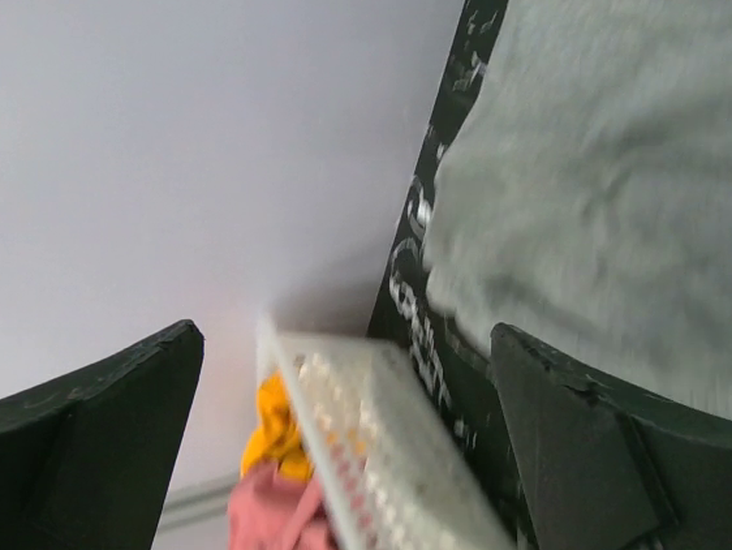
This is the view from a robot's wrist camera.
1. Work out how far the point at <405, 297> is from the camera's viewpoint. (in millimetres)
384 millimetres from the camera.
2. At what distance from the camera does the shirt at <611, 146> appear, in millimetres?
I'd estimate 189 millimetres.
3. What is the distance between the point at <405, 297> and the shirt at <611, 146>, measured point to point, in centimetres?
Just about 21.4 centimetres.
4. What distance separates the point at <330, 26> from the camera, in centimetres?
Estimated at 25.2 centimetres.
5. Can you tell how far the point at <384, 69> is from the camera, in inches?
It's about 11.1 inches away.
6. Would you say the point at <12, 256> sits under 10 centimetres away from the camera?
No.
